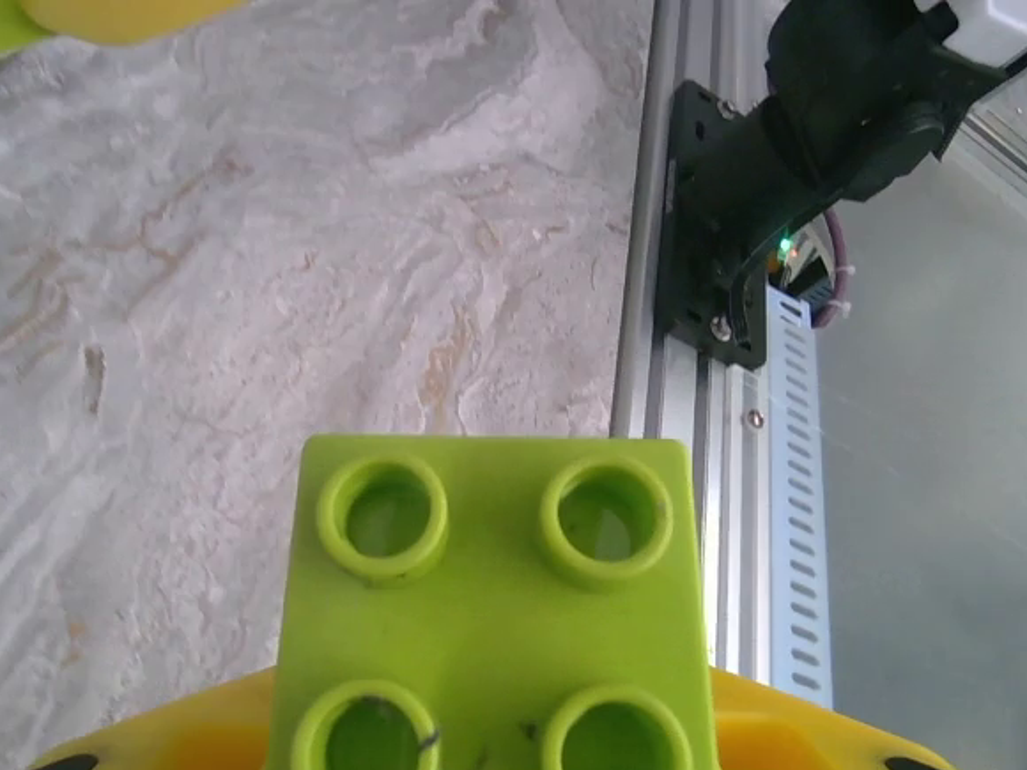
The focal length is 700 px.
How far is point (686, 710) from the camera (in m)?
0.05
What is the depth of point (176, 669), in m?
0.20
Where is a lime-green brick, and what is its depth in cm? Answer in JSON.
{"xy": [493, 673], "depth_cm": 5.0}
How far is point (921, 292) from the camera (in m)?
0.51
